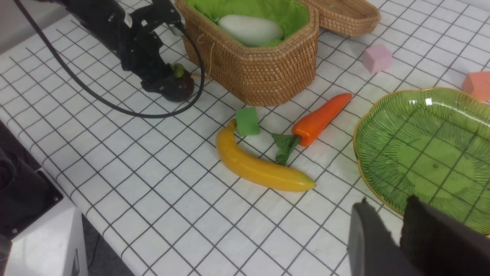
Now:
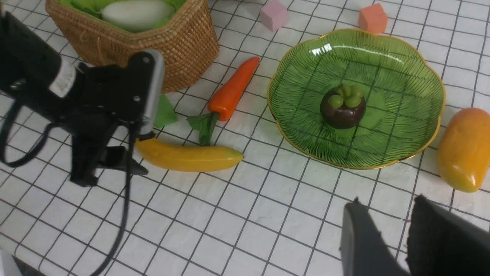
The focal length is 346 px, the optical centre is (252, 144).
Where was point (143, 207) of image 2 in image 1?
[209, 206]
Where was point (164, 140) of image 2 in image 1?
[243, 149]
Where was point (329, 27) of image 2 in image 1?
[430, 83]
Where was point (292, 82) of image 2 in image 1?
[381, 126]
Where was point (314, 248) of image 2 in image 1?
out of view
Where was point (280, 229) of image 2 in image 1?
[335, 268]
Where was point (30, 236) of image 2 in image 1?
[103, 202]
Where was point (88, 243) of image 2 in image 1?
[152, 224]
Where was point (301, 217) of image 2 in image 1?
hidden
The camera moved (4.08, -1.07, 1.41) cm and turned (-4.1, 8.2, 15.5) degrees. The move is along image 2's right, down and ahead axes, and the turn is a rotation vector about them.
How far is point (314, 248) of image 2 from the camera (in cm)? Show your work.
In image 1: out of view, so can't triangulate
Depth ~ 44.8 cm
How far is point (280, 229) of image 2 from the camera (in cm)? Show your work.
In image 1: (335, 268)
Lens distortion: small
With the camera's turn undone = (335, 268) rotated by (4.1, -8.2, -15.5) degrees = (309, 219)
Parallax in x = 309 - 280 = 29 px
Pixels from centre = 309 - 252 = 57 px
Depth = (focal length * move right - pixels from centre * move ahead) / parallax = (346 * 4.08 - 57 * 1.41) / 29 = (1411.68 - 80.37) / 29 = 1331.31 / 29 = 45.9 cm
